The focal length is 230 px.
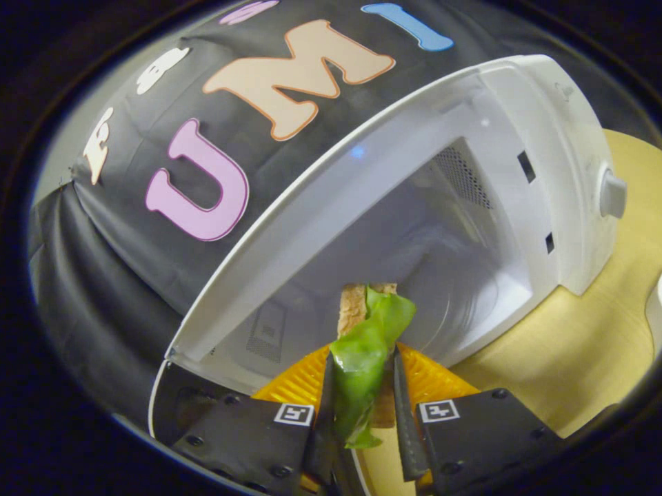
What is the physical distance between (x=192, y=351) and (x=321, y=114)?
0.484m

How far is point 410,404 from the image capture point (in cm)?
6.0

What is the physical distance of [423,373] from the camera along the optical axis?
0.086 meters

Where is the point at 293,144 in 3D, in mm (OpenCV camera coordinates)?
(-84, -244, 410)

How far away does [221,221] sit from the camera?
48.1cm

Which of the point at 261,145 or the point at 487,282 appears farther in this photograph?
the point at 261,145

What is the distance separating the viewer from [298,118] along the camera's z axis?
381mm

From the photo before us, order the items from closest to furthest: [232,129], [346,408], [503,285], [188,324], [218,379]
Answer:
[346,408], [188,324], [218,379], [503,285], [232,129]

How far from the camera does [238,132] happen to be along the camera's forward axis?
0.385m

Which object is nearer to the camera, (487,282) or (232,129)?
(487,282)

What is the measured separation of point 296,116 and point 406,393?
19.67 inches

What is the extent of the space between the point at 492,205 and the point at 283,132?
1.385 feet

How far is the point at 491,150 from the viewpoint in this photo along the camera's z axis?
82 mm

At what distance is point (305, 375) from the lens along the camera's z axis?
94mm

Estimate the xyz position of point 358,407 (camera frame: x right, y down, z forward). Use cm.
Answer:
(1.0, 9.0, 8.2)

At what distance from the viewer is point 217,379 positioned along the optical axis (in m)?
0.155

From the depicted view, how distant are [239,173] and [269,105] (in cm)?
18.4

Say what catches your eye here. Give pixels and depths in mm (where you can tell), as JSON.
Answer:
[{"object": "open microwave", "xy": [525, 207], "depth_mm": 98}, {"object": "sandwich", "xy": [366, 337]}]
